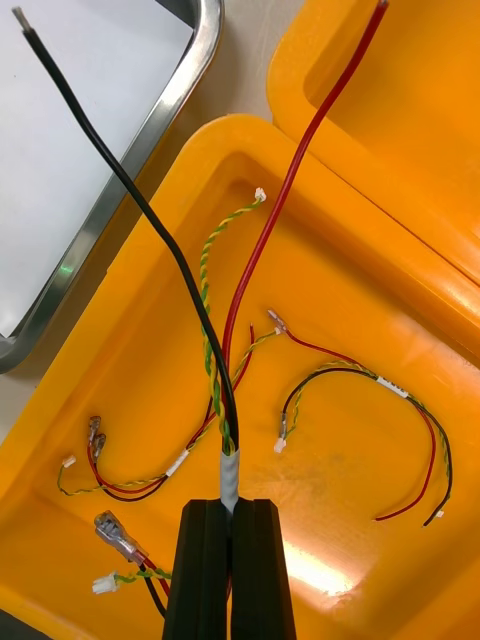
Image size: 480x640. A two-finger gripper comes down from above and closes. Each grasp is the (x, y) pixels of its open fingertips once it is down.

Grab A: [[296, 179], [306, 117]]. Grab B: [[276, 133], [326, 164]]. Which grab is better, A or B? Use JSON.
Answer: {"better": "B", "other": "too_narrow"}

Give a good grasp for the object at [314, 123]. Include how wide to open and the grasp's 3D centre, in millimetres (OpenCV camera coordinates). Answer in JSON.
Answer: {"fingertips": [[273, 133], [329, 164]], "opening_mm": 26, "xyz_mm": [28, -69, 160]}

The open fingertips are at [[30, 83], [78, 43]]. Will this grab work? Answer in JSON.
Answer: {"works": false, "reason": "off_balance"}

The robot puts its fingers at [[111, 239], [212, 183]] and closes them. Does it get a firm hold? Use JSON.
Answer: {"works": true}

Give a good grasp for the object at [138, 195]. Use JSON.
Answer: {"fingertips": [[95, 184], [145, 143]]}

